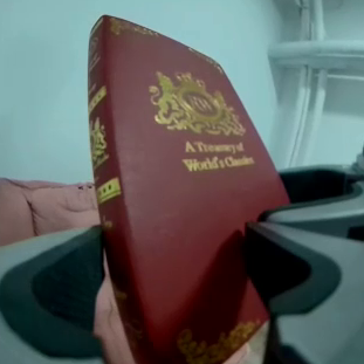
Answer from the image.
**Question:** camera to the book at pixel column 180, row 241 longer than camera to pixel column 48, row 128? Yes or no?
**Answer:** No

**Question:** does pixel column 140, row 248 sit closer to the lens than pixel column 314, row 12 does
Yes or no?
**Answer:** Yes

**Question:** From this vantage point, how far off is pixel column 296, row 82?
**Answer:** ~176.8 centimeters

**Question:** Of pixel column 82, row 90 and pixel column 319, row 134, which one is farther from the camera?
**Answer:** Pixel column 319, row 134

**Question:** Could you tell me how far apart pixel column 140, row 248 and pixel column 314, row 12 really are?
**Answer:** ~238.5 centimeters

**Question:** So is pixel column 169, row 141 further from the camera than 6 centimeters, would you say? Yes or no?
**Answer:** Yes

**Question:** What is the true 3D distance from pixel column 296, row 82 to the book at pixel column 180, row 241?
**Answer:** ~253.4 centimeters

